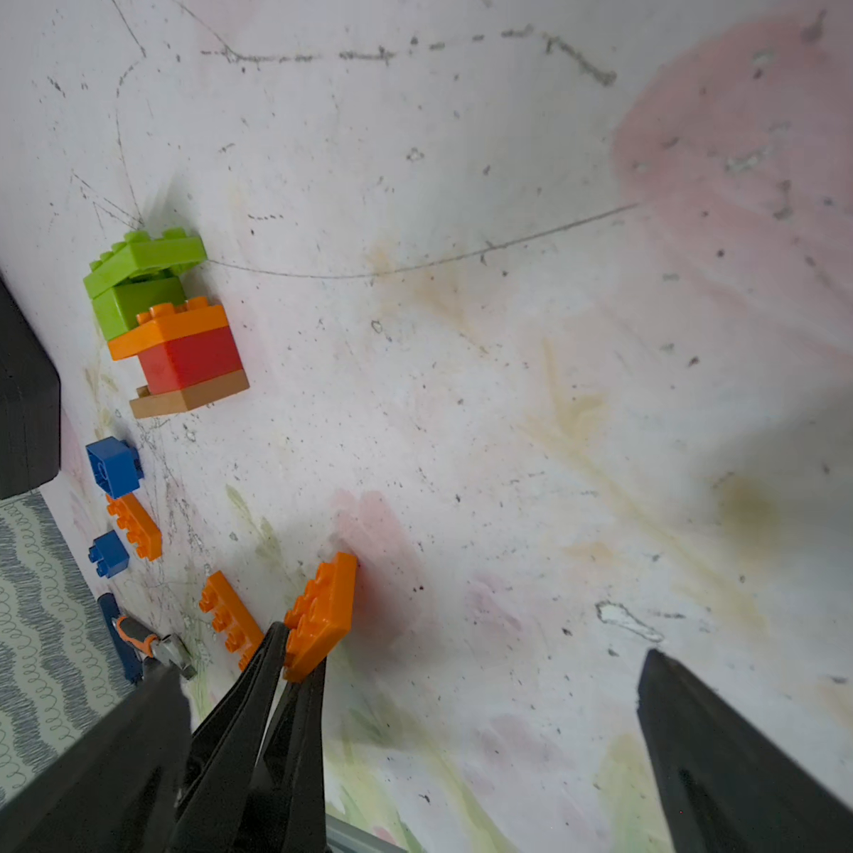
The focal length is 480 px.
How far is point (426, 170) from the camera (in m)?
0.134
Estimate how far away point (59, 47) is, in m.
0.241
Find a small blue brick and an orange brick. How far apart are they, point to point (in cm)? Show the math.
Small blue brick: at (116, 466), depth ≈ 34.7 cm
Orange brick: at (320, 614), depth ≈ 20.8 cm
Gap in the image plane ≈ 18.1 cm
Depth gap = 34.7 - 20.8 = 13.9 cm
Straight-line distance = √(gap in the image plane² + depth gap²) = √(18.1² + 13.9²) = 22.8 cm
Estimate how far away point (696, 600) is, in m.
0.124
